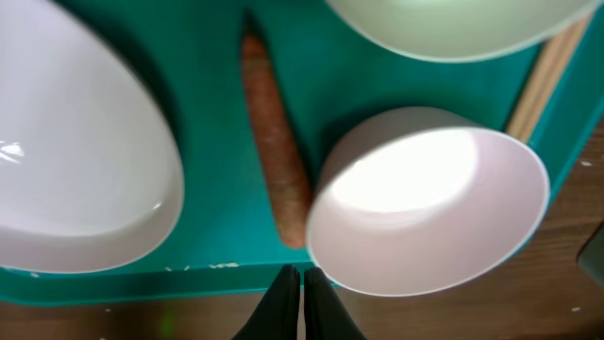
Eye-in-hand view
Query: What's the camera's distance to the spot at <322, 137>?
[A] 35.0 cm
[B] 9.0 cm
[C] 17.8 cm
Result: [C] 17.8 cm
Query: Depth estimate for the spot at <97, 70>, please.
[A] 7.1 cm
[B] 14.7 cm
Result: [B] 14.7 cm
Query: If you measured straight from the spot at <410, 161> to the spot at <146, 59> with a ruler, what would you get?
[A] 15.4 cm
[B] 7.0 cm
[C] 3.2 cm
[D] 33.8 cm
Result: [A] 15.4 cm
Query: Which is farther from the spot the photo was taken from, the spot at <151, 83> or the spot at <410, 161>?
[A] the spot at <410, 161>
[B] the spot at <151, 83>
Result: [A] the spot at <410, 161>
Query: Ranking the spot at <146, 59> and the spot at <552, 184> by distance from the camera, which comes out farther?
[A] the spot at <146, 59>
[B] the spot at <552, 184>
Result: [B] the spot at <552, 184>
